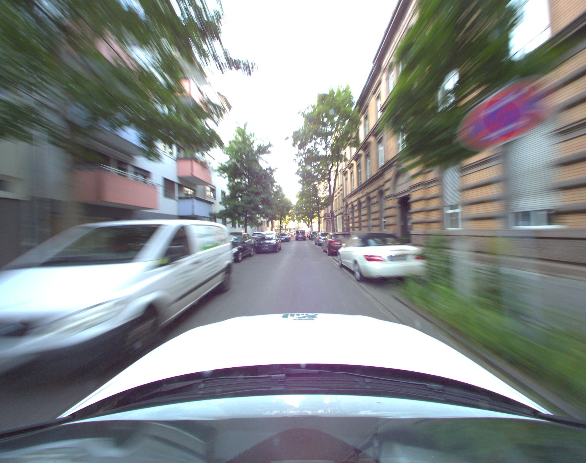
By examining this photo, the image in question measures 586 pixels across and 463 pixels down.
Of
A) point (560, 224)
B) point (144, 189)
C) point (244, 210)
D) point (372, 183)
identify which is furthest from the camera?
point (372, 183)

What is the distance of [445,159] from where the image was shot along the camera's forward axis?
3223mm

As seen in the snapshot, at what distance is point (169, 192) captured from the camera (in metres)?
14.4

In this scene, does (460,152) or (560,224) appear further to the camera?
(560,224)

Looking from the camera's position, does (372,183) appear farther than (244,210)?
Yes

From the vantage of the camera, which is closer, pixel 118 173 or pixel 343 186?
pixel 118 173

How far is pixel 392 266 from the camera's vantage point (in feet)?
18.7

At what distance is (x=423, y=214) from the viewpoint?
1119 centimetres

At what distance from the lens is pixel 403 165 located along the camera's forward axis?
407 centimetres

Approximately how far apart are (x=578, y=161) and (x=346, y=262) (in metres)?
6.21

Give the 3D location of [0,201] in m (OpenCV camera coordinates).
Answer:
(-8.31, -0.80, 6.14)

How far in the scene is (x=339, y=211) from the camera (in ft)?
118

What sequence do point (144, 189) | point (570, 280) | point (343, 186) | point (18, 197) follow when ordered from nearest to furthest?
point (570, 280)
point (18, 197)
point (144, 189)
point (343, 186)

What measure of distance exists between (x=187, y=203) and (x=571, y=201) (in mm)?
17170

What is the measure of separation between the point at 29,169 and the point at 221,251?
690 centimetres

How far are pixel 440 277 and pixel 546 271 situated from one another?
4545mm

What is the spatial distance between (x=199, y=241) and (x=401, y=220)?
13.7m

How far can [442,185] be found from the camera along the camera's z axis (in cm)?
1030

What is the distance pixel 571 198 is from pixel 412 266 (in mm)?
3949

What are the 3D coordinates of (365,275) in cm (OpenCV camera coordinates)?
(203, 134, 650)

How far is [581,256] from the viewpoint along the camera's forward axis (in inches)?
199

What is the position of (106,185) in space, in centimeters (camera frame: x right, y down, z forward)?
(-707, -163, 814)

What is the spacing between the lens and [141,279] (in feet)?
9.16
